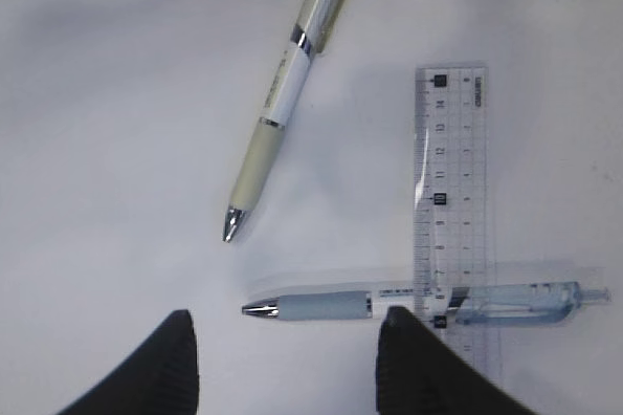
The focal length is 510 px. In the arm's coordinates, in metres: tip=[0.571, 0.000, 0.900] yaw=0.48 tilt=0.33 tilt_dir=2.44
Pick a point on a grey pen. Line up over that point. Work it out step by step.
Grey pen: pixel (312, 15)
Where the gripper would land: (311, 242)
Gap right in the image ≈ 0.000 m
Gap up in the image ≈ 0.096 m
Image right, in the arm's axes = (cos(yaw), sin(yaw)) = (cos(0.48), sin(0.48)) = (0.887, 0.462)
Image up, in the arm's axes = (-sin(yaw), cos(yaw)) = (-0.462, 0.887)
Move = gap right * image right + gap up * image up = 0.000 * (0.887, 0.462) + 0.096 * (-0.462, 0.887) = (-0.044, 0.085) m
New position = tip + move = (0.571, 0.000) + (-0.044, 0.085) = (0.527, 0.085) m
Distance to move = sqrt((-0.044)^2 + 0.085^2) = 0.096 m
Already lined up (within 0.02 m)? 0.096 >= 0.02, so no
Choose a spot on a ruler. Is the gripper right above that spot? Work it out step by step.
Ruler: pixel (449, 153)
Where the gripper would land: (311, 242)
Gap right in the image ≈ 0.058 m
Gap up in the image ≈ 0.038 m
Image right, in the arm's axes = (cos(yaw), sin(yaw)) = (cos(0.48), sin(0.48)) = (0.887, 0.462)
Image up, in the arm's axes = (-sin(yaw), cos(yaw)) = (-0.462, 0.887)
Move = gap right * image right + gap up * image up = 0.058 * (0.887, 0.462) + 0.038 * (-0.462, 0.887) = (0.034, 0.061) m
New position = tip + move = (0.571, 0.000) + (0.034, 0.061) = (0.605, 0.061) m
Distance to move = sqrt(0.034^2 + 0.061^2) = 0.070 m
Lined up (within 0.02 m)? 0.070 >= 0.02, so no
